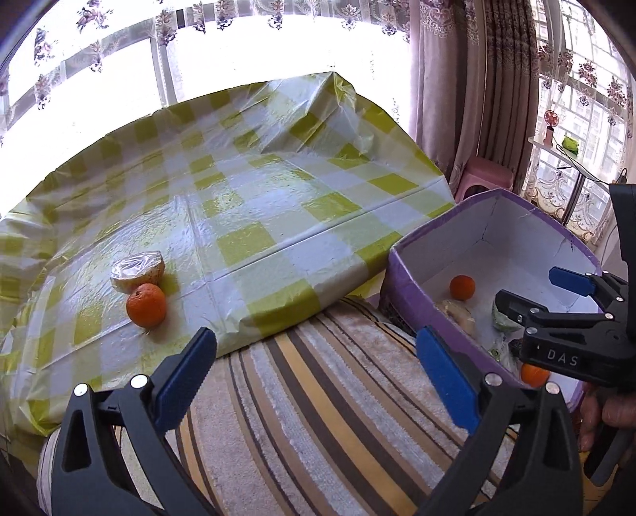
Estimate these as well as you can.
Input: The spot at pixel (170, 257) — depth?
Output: 25.4 centimetres
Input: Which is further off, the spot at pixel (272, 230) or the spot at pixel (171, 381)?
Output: The spot at pixel (272, 230)
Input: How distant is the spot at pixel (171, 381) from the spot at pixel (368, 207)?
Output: 27.8 centimetres
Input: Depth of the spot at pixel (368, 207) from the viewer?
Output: 29.4 centimetres
